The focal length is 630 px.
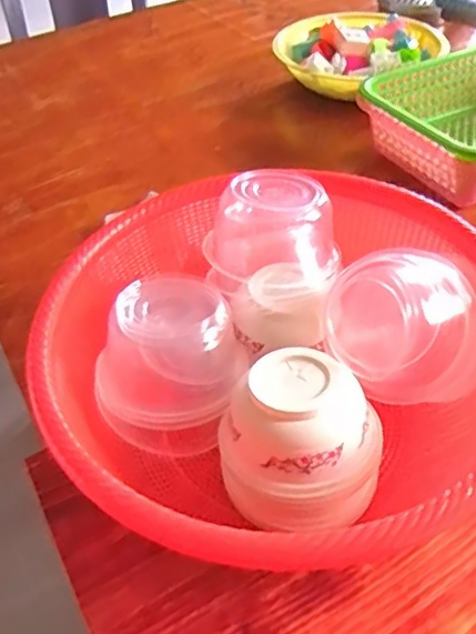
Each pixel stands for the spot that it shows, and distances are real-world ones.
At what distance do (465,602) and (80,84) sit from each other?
908mm

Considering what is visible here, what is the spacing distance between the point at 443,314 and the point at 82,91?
0.762 metres

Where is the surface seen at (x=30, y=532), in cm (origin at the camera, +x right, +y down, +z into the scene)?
(-33.5, 34.4, 105.6)

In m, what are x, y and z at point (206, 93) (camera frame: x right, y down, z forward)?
(-0.050, -0.359, 0.986)

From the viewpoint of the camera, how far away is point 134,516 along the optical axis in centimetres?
35.5

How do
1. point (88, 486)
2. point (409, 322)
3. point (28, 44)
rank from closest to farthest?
point (88, 486), point (409, 322), point (28, 44)

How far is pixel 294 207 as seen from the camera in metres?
0.496

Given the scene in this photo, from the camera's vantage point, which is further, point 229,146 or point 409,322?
point 229,146

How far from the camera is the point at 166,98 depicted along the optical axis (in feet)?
3.237

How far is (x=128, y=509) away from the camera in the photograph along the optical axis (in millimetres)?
357

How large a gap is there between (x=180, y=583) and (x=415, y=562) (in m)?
0.159

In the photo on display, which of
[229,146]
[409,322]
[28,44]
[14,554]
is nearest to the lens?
[409,322]

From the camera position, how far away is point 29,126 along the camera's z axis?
0.923 meters

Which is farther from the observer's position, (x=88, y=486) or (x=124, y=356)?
(x=124, y=356)

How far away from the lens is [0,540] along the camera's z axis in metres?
1.046

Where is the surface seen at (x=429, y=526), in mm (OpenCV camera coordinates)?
(98, 106, 335)

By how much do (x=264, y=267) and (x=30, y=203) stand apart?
1.254 ft

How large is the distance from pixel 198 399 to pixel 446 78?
1.955 ft

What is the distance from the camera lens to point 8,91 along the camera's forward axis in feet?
3.277

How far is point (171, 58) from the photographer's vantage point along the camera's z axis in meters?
1.073

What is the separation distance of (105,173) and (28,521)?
1.963ft

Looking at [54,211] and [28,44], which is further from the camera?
[28,44]

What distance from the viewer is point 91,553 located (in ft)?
1.535
